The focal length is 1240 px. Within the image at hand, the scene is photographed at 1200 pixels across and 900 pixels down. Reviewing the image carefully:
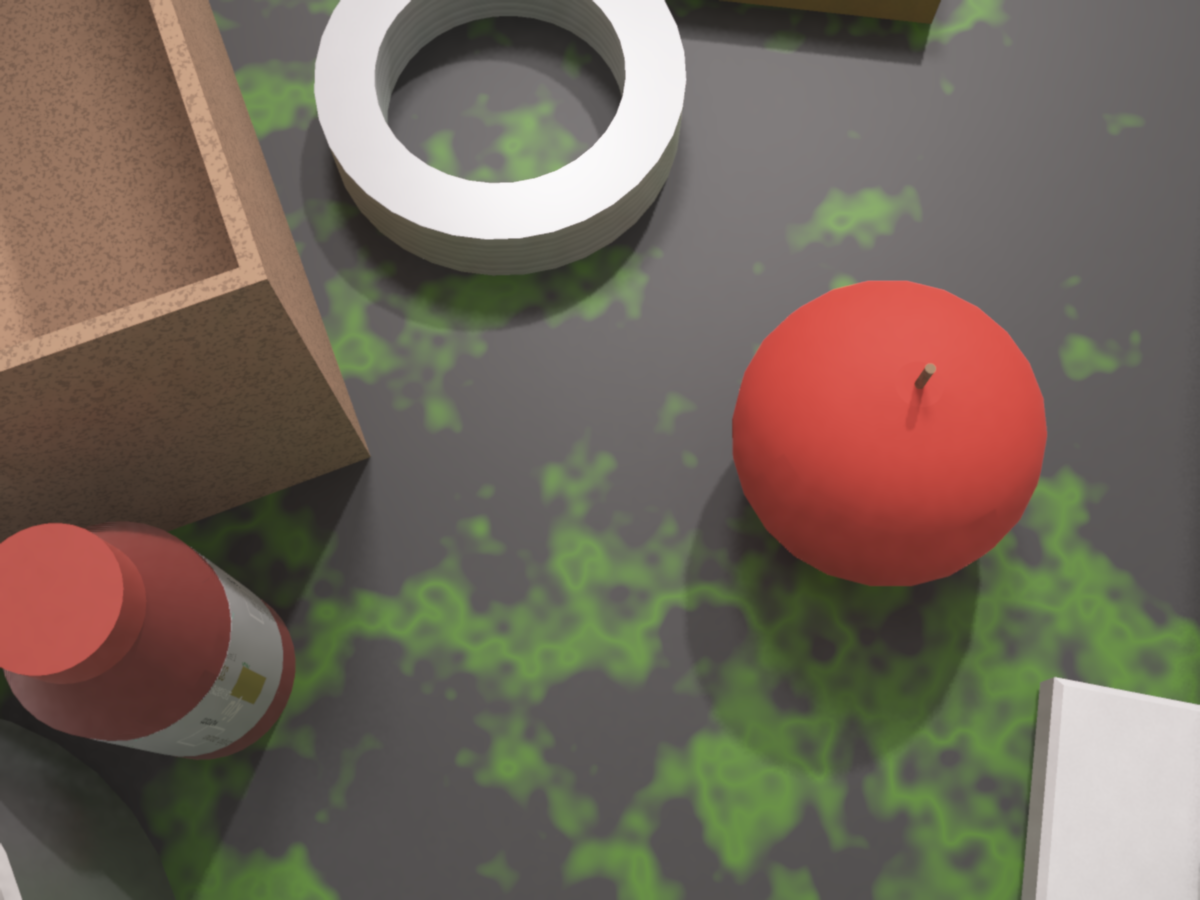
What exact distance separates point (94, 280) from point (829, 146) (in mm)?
231

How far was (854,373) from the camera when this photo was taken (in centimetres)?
29.5

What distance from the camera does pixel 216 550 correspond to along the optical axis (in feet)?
1.17

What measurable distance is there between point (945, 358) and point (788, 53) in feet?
0.51

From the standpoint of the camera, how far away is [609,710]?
1.121 ft

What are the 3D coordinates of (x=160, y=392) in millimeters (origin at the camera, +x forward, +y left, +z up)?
(277, 98, 13)

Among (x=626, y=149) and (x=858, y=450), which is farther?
(x=626, y=149)

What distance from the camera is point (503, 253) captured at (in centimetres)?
36.7

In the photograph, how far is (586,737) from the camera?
0.34m

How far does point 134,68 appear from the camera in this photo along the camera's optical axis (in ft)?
1.31

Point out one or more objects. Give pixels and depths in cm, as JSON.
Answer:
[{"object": "bottle", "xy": [139, 641], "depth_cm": 25.5}]

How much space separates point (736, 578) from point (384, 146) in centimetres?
16.3

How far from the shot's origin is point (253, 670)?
0.998 feet

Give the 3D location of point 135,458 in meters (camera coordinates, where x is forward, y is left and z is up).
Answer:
(0.303, 0.113, -0.002)

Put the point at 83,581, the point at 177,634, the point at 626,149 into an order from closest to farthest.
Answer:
the point at 83,581 → the point at 177,634 → the point at 626,149

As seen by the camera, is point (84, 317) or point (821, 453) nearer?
point (821, 453)

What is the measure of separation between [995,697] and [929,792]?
32mm

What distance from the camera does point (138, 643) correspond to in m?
0.26
